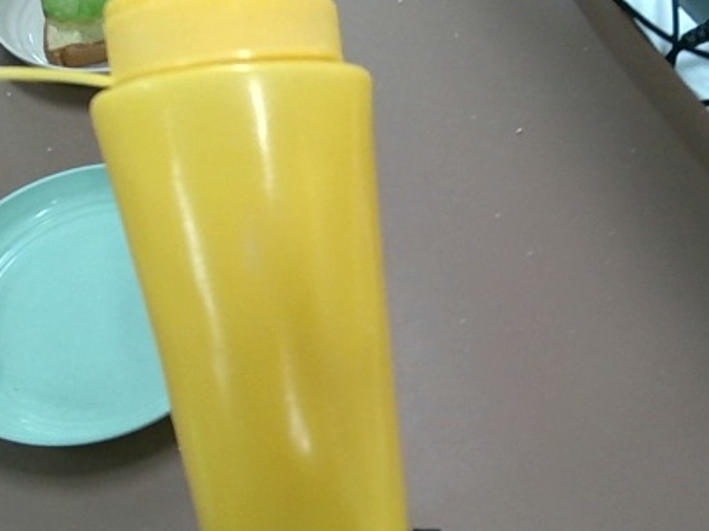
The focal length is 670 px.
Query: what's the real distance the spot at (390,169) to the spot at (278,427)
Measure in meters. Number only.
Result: 0.413
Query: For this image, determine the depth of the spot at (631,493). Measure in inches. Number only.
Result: 13.8
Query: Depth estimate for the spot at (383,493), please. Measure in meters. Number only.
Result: 0.102
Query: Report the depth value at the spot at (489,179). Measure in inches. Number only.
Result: 19.1
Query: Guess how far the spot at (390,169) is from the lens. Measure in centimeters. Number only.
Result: 49.3
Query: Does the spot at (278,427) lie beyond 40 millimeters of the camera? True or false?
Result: True
